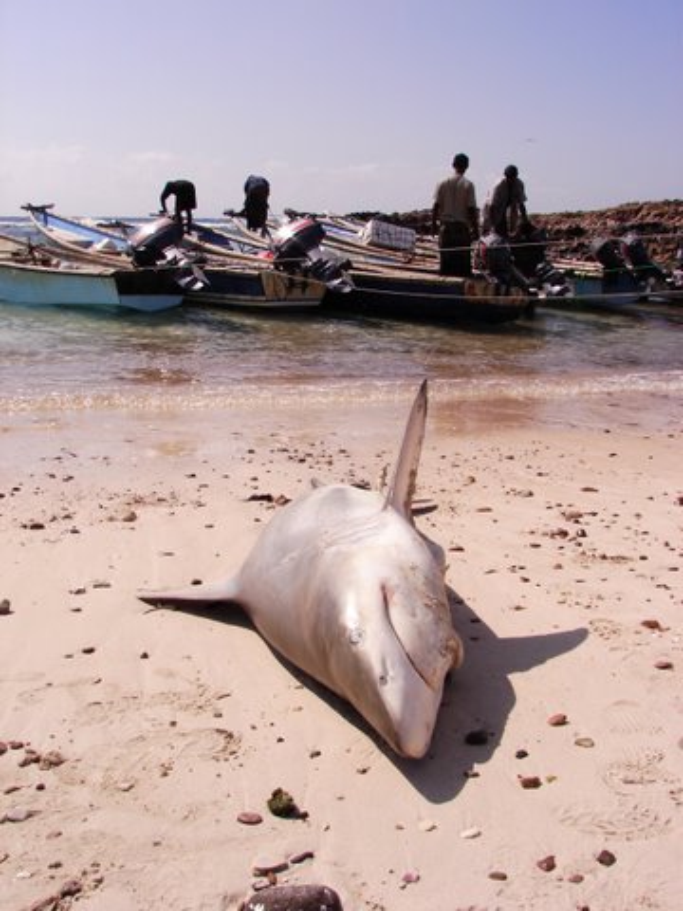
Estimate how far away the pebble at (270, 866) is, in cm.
289.1
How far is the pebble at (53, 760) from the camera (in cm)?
342.6
